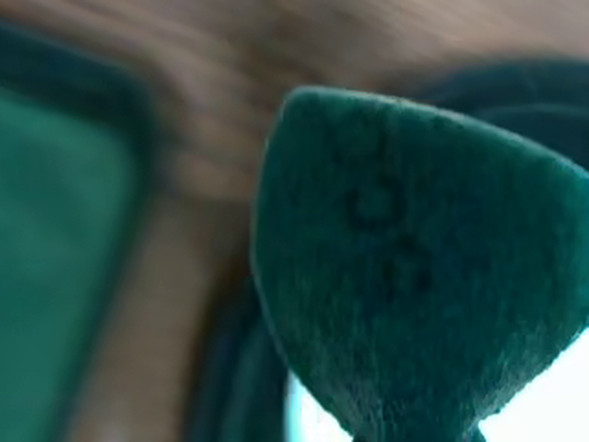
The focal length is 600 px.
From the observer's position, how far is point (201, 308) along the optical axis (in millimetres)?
223

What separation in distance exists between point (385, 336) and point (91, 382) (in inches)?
6.15

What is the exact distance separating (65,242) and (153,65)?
73mm

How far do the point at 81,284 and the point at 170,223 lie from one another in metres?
0.035

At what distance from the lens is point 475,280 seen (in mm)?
78

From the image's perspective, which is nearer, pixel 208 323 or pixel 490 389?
pixel 490 389

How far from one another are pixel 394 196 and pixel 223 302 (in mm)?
152

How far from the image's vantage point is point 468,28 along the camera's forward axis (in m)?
0.277

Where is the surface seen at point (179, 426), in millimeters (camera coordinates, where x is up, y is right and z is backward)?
(-71, -39, -213)

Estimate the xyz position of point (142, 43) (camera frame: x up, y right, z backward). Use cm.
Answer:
(6.5, -5.4, -23.9)

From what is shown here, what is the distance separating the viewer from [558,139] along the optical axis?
270mm

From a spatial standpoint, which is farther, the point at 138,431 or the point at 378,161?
the point at 138,431

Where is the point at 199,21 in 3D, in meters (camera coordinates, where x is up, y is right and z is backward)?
(0.077, -0.035, -0.246)

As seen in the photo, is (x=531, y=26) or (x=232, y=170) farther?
(x=531, y=26)

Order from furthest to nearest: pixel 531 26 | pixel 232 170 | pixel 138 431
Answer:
pixel 531 26 → pixel 232 170 → pixel 138 431

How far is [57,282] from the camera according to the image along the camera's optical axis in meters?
0.213

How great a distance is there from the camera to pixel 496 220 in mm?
79

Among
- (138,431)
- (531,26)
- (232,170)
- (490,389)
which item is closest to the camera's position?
(490,389)

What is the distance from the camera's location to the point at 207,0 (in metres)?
0.249

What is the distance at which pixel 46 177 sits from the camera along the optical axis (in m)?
0.218

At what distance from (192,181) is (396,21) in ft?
0.383

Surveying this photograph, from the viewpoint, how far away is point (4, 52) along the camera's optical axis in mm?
225

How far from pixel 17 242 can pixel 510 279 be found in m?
0.179
